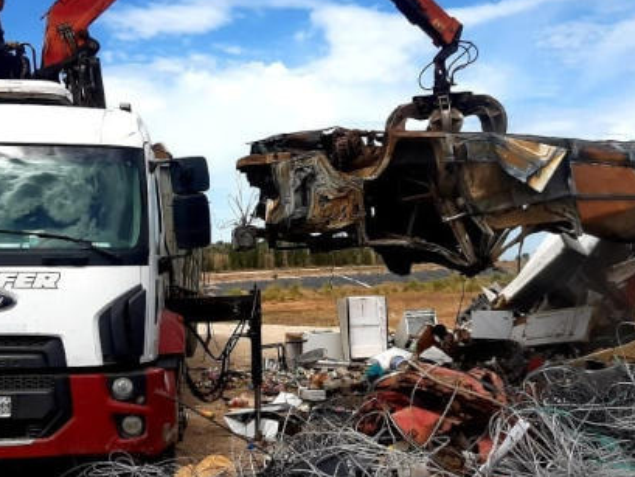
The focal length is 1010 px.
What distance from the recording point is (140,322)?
671 cm

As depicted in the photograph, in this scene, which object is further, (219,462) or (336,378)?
(336,378)

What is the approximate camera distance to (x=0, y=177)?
6.91m

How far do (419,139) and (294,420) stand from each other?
2.68m

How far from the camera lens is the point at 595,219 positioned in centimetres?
965

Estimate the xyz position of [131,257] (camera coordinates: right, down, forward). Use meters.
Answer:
(-1.25, 0.13, 6.78)

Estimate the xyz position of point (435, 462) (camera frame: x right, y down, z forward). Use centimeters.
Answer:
(69, 130, 589)

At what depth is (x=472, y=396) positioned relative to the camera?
6777mm

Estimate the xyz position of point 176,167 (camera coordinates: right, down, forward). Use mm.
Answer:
(-1041, -526, 7420)

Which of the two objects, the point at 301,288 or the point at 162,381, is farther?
the point at 301,288

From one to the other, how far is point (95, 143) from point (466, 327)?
7123 millimetres

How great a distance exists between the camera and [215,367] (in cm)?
1512

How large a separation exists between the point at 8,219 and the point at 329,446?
8.95ft

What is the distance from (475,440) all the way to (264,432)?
248cm

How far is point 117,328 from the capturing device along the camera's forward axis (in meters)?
6.59

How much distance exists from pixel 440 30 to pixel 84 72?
393 cm

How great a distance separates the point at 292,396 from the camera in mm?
10473

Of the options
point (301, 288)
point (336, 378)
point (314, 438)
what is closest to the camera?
point (314, 438)

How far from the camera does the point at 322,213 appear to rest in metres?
8.78

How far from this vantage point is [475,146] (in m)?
8.82

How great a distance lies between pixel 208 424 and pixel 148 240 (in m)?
3.90

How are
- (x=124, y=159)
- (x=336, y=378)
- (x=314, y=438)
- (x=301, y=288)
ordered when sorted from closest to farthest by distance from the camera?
1. (x=314, y=438)
2. (x=124, y=159)
3. (x=336, y=378)
4. (x=301, y=288)

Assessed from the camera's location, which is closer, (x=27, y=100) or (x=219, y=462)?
(x=219, y=462)
